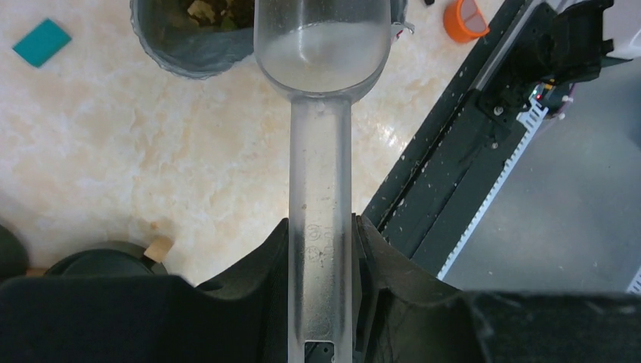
how long is the teal block at (41, 41)
Answer: approx. 5.2 centimetres
camera to the black rail at (454, 189) distance pls
Answer: approx. 49.6 centimetres
